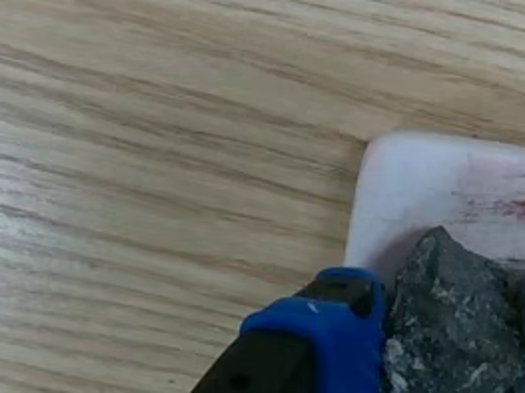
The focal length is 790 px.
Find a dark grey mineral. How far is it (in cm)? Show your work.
Position in the image: (454, 368)
Edges: (389, 308), (514, 388)
Span in pixels = √((514 − 389)² + (388 − 308)²) = 148 px
Actual span ≈ 2.4 cm
Depth = focal length × actual span ÷ span in pixels = 790 × 2.4 ÷ 148 = 12.8 cm
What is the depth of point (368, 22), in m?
0.119
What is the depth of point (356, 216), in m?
0.118
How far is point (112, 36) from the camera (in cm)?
12.2
